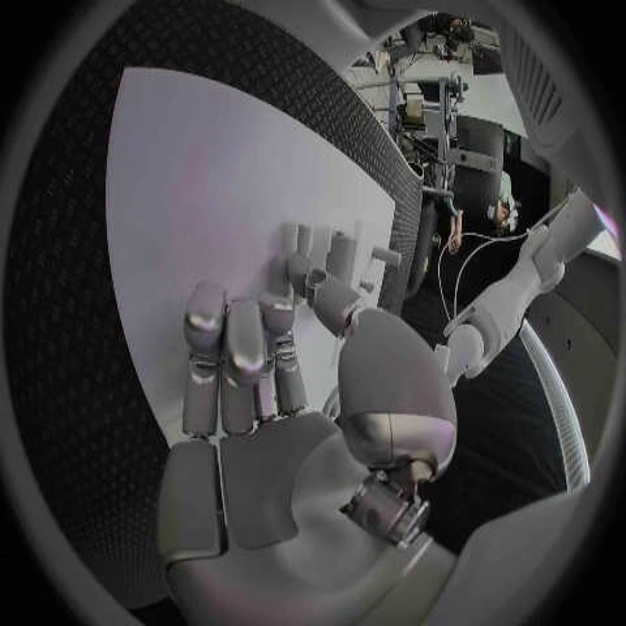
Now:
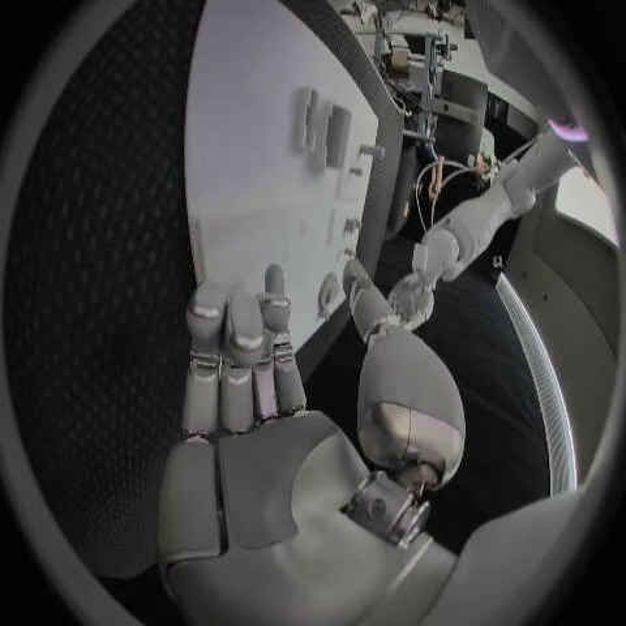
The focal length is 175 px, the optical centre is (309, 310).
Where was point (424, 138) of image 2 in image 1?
[442, 193]
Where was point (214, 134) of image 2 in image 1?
[171, 342]
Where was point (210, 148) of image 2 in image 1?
[170, 357]
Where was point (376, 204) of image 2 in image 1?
[392, 288]
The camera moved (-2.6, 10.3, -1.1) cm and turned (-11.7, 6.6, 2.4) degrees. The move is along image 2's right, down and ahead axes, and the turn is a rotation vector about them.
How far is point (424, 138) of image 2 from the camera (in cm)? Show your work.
Match in image 1: (442, 193)
Lens distortion: too large to triangulate
Depth: about 74.0 cm
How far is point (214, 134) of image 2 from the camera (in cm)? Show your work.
Match in image 1: (171, 342)
Lens distortion: too large to triangulate
Depth: about 8.9 cm
